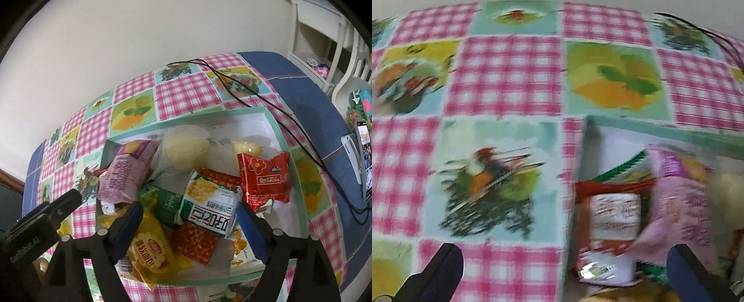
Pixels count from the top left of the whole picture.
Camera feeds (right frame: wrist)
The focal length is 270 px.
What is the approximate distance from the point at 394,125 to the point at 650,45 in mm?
329

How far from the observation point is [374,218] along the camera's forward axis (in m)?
0.20

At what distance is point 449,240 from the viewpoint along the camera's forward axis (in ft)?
0.67

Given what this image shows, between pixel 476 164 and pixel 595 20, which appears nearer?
pixel 476 164

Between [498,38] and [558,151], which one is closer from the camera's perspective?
[558,151]

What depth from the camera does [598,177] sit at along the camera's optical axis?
0.733 ft

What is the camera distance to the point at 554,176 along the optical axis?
0.24 m

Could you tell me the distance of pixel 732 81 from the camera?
318mm

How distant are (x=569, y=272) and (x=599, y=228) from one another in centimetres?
4.7

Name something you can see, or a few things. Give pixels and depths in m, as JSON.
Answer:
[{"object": "checked tablecloth", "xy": [499, 77], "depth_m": 0.284}]

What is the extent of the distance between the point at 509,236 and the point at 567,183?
2.69 inches

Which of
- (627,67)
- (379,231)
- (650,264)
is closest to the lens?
(650,264)

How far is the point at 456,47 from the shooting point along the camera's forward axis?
30.7cm

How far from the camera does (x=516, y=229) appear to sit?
21.3 cm

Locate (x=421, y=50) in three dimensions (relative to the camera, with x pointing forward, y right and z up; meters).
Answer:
(0.304, -0.178, 0.134)

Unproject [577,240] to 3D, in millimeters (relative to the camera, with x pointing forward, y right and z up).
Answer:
(181, 13, -62)

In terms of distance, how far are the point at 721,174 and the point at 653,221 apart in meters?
0.10

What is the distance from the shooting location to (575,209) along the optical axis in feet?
0.62
